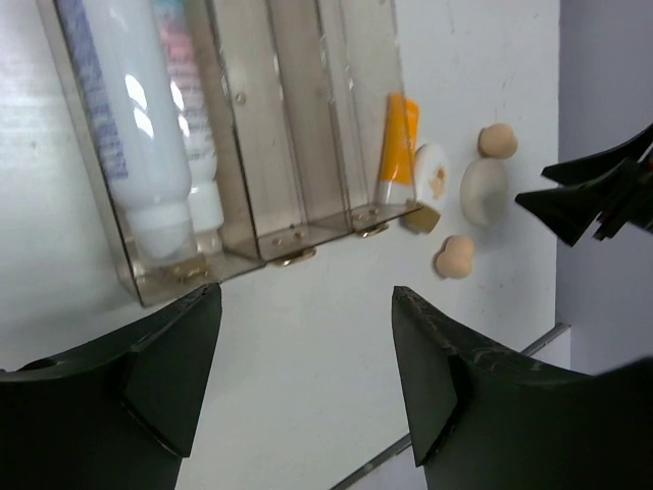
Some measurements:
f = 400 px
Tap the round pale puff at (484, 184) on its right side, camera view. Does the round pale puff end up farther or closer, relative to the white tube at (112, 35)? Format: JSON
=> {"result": "closer"}
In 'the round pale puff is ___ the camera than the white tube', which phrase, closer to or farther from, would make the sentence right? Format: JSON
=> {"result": "farther from"}
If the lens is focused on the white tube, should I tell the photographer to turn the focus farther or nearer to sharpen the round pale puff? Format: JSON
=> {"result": "farther"}
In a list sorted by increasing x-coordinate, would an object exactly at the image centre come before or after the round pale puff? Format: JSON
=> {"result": "before"}
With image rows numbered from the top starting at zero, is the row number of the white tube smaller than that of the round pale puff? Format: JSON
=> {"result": "yes"}
